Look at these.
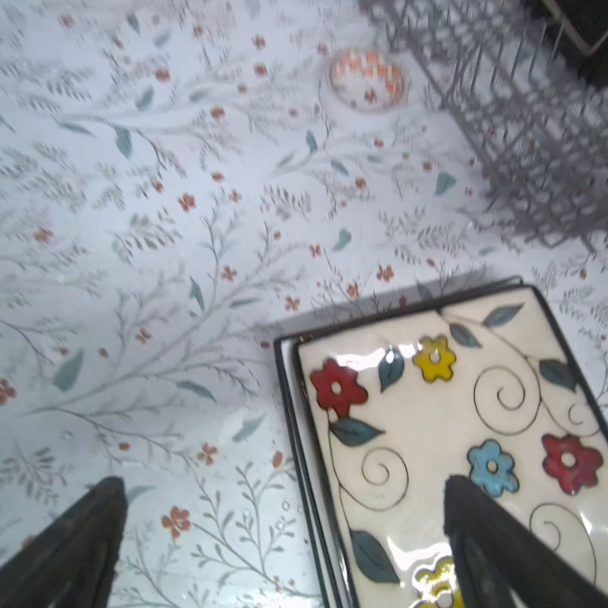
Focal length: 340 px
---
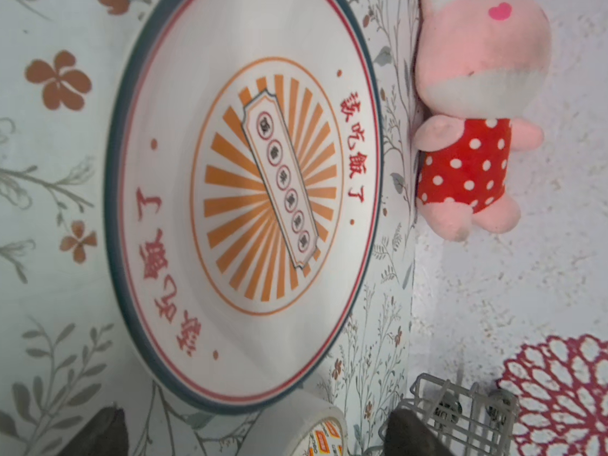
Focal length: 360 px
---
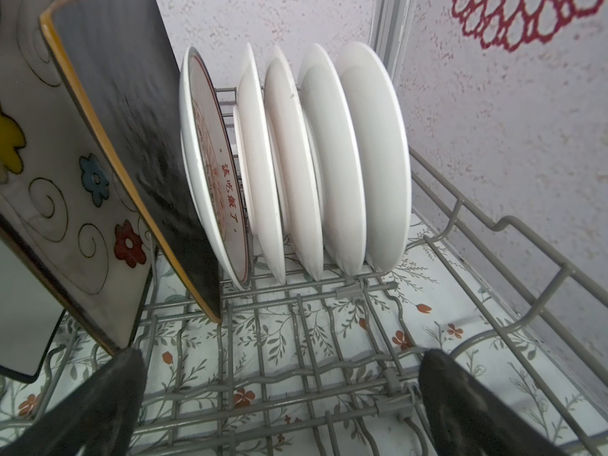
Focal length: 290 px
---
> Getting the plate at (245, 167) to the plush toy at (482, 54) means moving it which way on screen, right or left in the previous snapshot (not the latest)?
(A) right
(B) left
A
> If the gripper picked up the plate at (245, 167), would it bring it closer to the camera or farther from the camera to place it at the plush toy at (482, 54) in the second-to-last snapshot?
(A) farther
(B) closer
A
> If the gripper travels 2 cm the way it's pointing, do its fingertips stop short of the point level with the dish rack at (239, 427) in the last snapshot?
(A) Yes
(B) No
A
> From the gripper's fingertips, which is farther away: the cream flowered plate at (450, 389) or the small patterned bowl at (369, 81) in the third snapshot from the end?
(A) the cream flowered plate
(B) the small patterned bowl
B
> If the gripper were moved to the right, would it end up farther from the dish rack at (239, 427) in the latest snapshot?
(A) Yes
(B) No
A
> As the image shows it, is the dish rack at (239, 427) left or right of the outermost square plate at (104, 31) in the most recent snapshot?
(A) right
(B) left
A
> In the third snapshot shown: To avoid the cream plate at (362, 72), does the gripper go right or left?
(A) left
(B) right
A
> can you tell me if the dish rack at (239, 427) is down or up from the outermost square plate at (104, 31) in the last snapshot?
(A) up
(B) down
B
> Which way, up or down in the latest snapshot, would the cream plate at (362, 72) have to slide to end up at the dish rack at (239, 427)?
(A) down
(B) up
A
